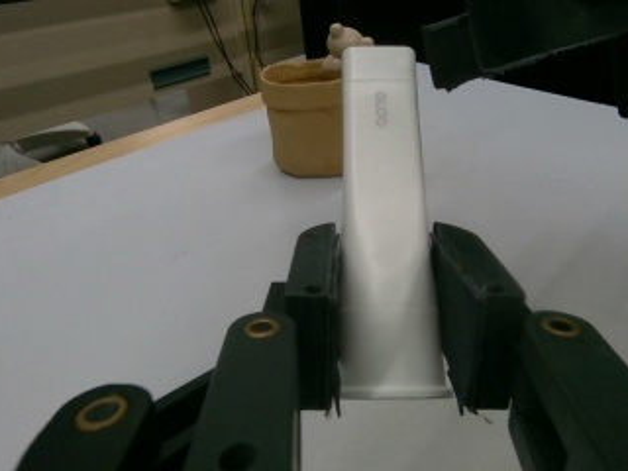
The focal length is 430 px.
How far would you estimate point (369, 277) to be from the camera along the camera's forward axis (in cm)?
8.3

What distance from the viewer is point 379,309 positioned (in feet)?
0.265

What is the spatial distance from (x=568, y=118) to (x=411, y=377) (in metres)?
0.424

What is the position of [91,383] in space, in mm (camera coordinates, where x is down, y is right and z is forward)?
(71, -106, 208)

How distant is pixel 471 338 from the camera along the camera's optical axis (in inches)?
2.61

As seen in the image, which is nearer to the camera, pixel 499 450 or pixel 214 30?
pixel 499 450

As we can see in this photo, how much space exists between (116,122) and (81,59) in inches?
34.83

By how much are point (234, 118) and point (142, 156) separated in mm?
108

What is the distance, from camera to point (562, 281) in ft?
0.763

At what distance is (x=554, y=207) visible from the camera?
28.9 cm

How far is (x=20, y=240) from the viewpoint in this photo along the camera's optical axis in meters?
0.309

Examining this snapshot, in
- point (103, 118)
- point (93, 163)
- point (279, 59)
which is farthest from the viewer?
point (103, 118)

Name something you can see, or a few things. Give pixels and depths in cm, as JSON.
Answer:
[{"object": "tan cup", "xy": [303, 122], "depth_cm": 31.6}, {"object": "tube", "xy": [381, 197], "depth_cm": 9.0}]

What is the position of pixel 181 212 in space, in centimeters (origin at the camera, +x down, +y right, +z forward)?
(-1.7, -9.7, 32.2)

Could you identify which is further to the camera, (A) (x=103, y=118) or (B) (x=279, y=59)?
(A) (x=103, y=118)

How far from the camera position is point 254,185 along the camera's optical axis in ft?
1.133

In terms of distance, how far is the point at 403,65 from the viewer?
10.2 cm

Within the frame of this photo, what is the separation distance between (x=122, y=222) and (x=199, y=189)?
0.063 metres
